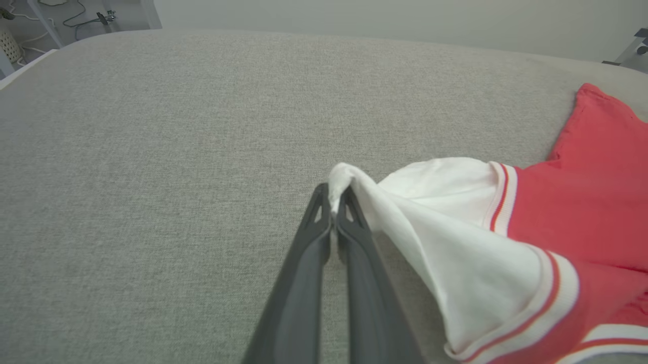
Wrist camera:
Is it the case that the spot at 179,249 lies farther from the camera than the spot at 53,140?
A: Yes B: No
B

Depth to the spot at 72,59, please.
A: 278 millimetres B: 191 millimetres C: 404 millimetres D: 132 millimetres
A

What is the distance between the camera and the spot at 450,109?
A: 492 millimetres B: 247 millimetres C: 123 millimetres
B

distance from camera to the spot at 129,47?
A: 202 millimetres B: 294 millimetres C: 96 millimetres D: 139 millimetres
B

